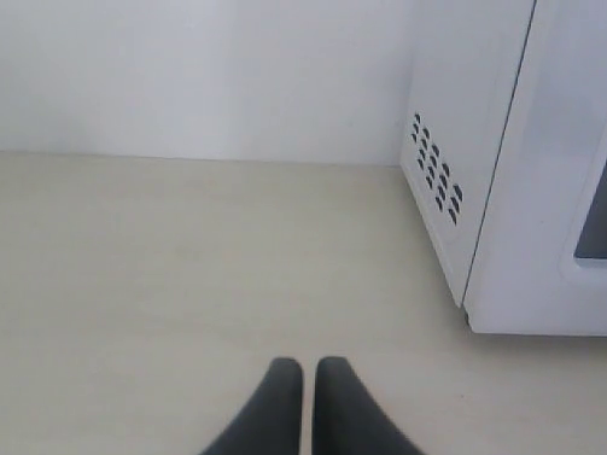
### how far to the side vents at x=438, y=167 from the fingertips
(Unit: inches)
15.9 inches

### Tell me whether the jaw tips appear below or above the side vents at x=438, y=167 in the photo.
below

